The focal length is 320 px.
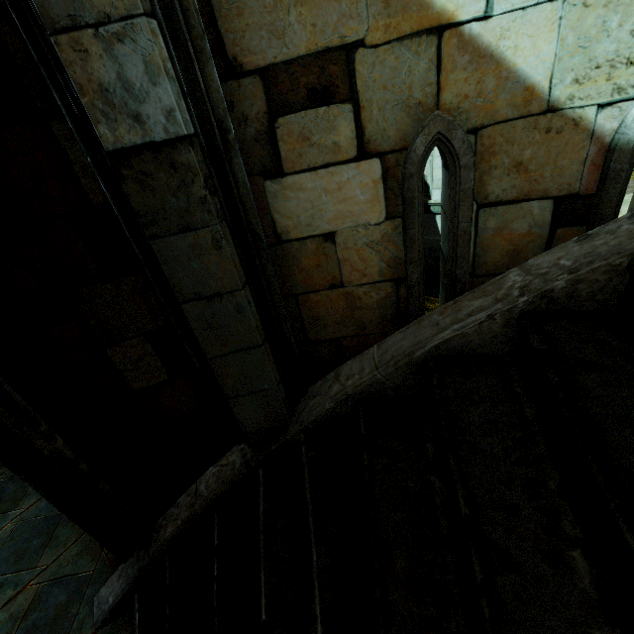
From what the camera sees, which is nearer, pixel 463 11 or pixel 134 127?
pixel 134 127

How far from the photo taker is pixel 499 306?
160cm

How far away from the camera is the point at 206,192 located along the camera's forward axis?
140 centimetres

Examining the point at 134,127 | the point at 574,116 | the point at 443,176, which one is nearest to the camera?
the point at 134,127

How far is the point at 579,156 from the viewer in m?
1.54

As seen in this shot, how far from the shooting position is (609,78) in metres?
1.36

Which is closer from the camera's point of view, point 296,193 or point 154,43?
point 154,43

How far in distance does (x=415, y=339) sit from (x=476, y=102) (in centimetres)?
123

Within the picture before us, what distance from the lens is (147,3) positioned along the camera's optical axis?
1.11 m

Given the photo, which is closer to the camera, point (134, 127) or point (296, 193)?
point (134, 127)

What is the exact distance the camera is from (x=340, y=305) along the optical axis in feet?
7.22

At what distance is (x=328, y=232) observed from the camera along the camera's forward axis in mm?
1922

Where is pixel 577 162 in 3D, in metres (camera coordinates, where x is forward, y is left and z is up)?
(1.55, -1.27, 0.76)

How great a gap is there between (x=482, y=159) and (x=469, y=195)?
0.58 ft

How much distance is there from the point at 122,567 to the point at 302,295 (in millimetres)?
2806

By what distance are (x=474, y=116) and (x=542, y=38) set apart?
0.35m

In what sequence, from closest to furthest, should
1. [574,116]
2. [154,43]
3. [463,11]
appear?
[154,43]
[463,11]
[574,116]

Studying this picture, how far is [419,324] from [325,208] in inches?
35.6

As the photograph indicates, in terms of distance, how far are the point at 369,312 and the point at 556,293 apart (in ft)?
3.48

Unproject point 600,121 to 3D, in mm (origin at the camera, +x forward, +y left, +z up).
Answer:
(1445, -1294, 892)

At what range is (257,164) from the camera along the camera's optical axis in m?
1.73

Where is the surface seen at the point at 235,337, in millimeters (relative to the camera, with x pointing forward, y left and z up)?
(1812, 467, -116)

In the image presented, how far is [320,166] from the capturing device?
173 centimetres
